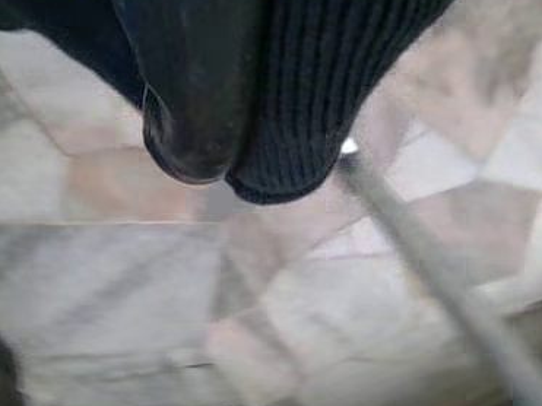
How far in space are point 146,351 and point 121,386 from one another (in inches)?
3.82

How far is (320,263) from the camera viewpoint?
39.88 inches

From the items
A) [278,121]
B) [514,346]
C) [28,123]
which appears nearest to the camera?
[278,121]

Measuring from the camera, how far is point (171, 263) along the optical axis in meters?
0.934

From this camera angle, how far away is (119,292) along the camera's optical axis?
0.936 meters

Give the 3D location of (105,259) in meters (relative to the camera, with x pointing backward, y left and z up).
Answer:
(-0.897, 0.258, -0.087)

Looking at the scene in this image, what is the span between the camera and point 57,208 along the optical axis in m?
0.830

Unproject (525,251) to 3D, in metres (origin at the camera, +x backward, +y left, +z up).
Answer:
(-1.123, -0.474, -0.091)

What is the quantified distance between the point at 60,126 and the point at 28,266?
0.240 meters

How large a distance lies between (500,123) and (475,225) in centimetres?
19.7

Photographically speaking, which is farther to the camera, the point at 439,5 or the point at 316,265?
the point at 316,265

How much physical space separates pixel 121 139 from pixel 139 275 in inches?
9.54

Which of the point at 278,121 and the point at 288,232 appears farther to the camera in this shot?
the point at 288,232

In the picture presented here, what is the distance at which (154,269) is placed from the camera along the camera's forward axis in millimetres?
932

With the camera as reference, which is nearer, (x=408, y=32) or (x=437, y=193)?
(x=408, y=32)

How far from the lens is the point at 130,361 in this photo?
1.027 meters

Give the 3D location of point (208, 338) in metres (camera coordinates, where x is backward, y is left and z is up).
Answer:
(-1.045, 0.114, -0.241)

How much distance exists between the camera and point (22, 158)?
0.777 m

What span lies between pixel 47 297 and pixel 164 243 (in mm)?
206

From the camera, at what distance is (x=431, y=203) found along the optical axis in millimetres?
1002

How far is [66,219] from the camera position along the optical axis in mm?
844

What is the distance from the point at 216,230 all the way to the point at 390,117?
1.039 ft

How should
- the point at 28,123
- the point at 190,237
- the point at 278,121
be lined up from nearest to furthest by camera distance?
1. the point at 278,121
2. the point at 28,123
3. the point at 190,237
